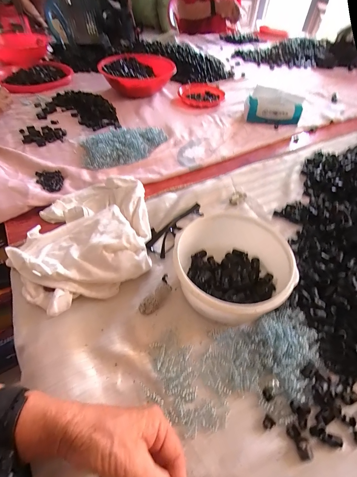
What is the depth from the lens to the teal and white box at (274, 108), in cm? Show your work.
Opposite edges: (245, 101), (302, 113)
Actual size parallel to the image plane ≈ 17.1 cm
Size in pixels = sqrt((302 - 245)^2 + (113 - 101)^2) = 58 px
Focal length ≈ 250 px
Depth = focal length * actual size / size in pixels = 250 * 17.1 / 58 = 73.7 cm
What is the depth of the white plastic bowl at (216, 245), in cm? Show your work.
Opposite edges: (174, 268), (297, 268)
Actual size parallel to the image plane ≈ 17.9 cm
Size in pixels = 297 - 174 = 123 px
Depth = focal length * actual size / size in pixels = 250 * 17.9 / 123 = 36.4 cm
